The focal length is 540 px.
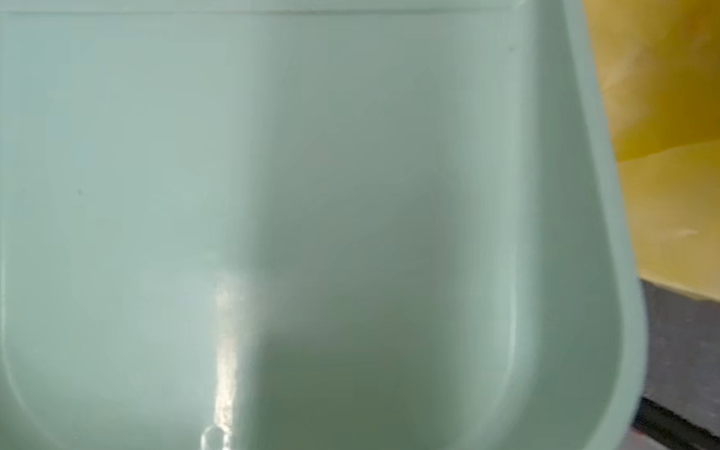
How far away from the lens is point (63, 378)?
0.109 metres

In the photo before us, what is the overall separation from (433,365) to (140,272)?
7.0cm

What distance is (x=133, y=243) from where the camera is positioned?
0.120 meters

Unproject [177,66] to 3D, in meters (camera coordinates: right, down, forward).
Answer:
(-0.046, -0.037, 0.132)

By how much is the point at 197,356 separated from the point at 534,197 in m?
0.084

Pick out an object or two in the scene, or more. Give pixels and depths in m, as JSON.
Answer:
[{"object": "empty teal dustpan", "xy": [256, 225], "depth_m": 0.126}]

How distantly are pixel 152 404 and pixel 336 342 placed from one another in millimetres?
44

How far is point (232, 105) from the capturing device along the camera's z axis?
13.3cm

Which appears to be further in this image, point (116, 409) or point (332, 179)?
point (332, 179)

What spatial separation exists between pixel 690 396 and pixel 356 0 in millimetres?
488

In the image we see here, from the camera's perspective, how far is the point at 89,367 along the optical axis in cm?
11.1

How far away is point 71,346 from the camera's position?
0.365 ft

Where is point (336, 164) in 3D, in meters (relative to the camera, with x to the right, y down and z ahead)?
(-0.007, -0.013, 0.133)

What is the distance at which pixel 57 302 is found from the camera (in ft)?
0.371

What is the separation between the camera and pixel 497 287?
0.131 metres

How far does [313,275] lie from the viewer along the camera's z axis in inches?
4.94
